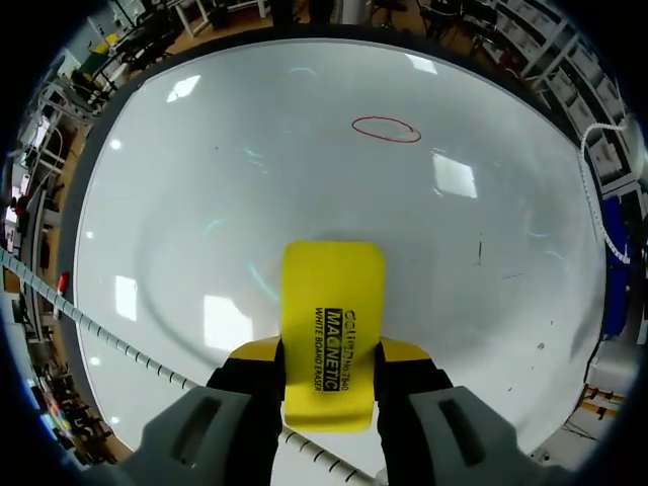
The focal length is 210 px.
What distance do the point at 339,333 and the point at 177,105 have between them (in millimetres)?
262

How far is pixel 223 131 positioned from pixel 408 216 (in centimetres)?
15.7

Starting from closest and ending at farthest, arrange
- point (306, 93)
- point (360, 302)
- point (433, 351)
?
point (360, 302), point (433, 351), point (306, 93)

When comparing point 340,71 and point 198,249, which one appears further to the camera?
point 340,71

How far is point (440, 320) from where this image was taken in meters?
0.121

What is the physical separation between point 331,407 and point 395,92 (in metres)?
0.231

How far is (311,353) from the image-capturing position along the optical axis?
8.6 cm

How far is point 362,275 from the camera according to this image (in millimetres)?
92

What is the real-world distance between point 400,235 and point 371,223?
20 mm

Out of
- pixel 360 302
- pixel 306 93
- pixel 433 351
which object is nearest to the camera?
pixel 360 302

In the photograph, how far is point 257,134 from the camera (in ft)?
0.455

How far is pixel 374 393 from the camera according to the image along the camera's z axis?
82 mm

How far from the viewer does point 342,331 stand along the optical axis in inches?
3.45

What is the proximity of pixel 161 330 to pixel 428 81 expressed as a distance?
12.98 inches

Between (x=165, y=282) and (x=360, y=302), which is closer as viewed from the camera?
(x=360, y=302)

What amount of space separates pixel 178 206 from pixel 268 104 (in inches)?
4.28

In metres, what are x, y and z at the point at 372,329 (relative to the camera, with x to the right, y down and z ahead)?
(0.019, 0.036, 0.089)

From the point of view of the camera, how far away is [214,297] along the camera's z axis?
0.122m

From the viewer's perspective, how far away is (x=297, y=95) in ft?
0.474

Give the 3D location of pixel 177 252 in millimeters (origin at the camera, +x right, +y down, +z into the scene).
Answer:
(-109, 4, 126)

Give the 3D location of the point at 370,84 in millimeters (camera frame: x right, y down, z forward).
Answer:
(36, -145, 147)

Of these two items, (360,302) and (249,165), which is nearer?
(360,302)

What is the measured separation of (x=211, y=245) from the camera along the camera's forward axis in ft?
0.416
